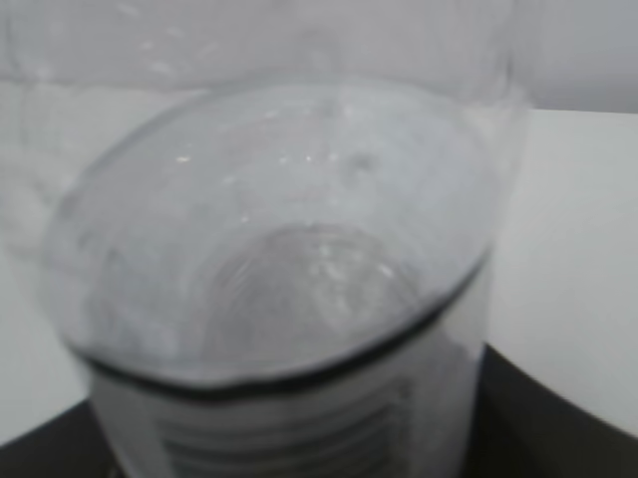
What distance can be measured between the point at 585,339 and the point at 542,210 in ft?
0.243

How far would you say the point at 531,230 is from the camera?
9.09 inches

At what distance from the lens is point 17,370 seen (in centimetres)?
20.5

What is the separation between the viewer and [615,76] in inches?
12.07

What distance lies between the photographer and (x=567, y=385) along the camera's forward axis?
0.567 feet

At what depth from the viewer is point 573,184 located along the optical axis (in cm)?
25.1

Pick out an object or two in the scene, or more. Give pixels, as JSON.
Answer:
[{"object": "bottle", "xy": [290, 250]}]

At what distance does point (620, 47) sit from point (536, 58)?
1.83 inches

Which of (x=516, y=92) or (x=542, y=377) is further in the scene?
(x=516, y=92)

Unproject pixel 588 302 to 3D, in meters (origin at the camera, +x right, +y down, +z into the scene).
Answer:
(0.107, 0.033, 0.198)

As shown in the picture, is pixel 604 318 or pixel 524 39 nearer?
pixel 604 318

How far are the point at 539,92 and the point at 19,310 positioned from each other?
0.325 meters

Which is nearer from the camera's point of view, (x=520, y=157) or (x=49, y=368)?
(x=49, y=368)

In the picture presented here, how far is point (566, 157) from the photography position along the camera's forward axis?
26.8cm

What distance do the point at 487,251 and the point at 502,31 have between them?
15.3cm

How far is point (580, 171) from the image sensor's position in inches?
10.15

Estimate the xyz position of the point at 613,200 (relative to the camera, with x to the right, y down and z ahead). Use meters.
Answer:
(0.141, -0.010, 0.239)

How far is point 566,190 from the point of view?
0.249 metres
